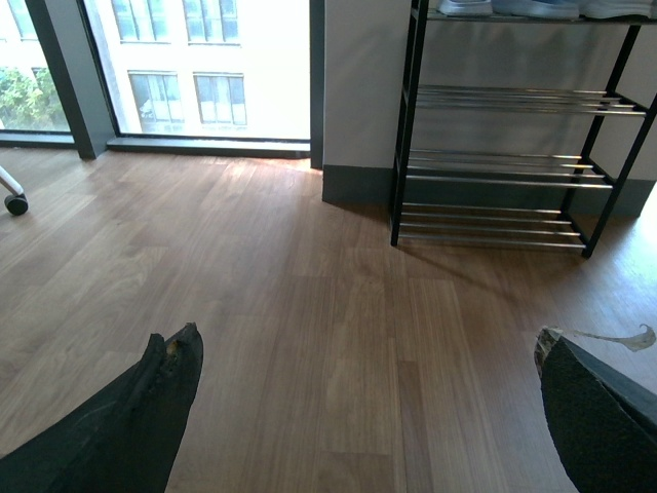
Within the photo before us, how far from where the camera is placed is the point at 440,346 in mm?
751

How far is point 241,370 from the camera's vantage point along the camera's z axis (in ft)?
2.340

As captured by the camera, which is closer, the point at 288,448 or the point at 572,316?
the point at 288,448

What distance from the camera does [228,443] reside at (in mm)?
610

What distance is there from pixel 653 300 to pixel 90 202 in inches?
56.92

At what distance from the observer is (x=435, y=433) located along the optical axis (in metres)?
0.615

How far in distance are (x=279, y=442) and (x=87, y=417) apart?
1.976 ft

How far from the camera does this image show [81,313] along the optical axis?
0.822 meters

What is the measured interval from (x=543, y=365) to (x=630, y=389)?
2.1cm

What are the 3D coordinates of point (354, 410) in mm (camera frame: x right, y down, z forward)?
(43, 251, 650)

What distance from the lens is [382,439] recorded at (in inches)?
24.09

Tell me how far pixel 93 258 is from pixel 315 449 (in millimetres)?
712

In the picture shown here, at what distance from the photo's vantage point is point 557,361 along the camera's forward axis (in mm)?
90

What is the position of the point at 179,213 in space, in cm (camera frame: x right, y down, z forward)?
(-41.7, -10.9, 114.8)

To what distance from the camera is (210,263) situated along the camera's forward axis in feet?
3.145

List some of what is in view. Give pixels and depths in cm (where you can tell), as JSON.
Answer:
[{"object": "chair caster", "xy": [15, 203], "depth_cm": 115.8}, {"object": "rack", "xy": [508, 100]}]

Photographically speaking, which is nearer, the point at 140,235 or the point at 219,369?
the point at 219,369

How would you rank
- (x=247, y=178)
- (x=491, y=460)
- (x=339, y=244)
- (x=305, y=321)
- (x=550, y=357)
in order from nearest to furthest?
(x=550, y=357), (x=491, y=460), (x=305, y=321), (x=339, y=244), (x=247, y=178)
